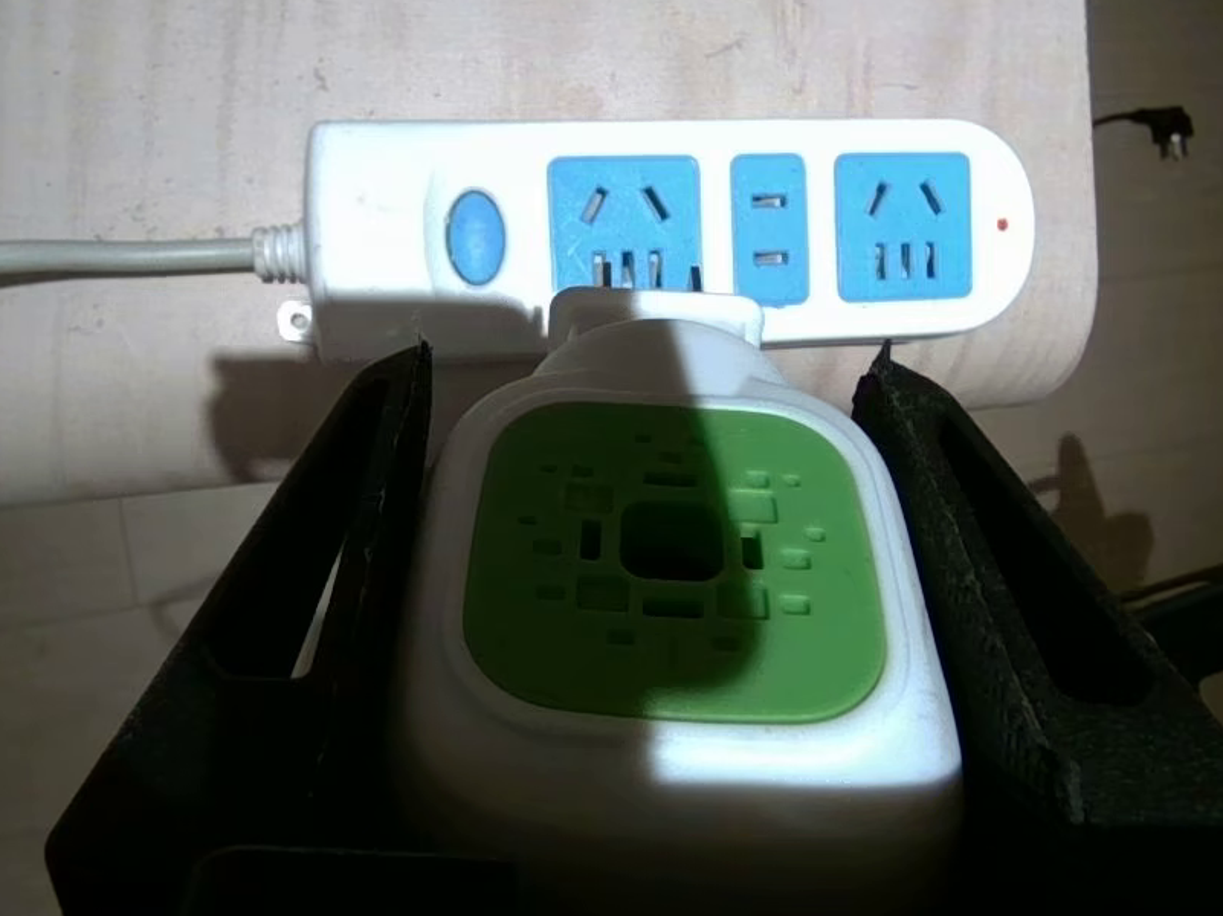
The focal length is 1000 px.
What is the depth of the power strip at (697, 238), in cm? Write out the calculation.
Real size ≈ 17.1 cm
Edge pixels: (303, 241), (1033, 236)
Size in the image = √((1033 - 303)² + (241 - 236)²) = 730 px
Depth = focal length × real size / size in the image = 1000 × 17.1 / 730 = 23.4 cm
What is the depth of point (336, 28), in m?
0.242
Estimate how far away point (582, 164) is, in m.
0.222
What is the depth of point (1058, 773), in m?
0.074
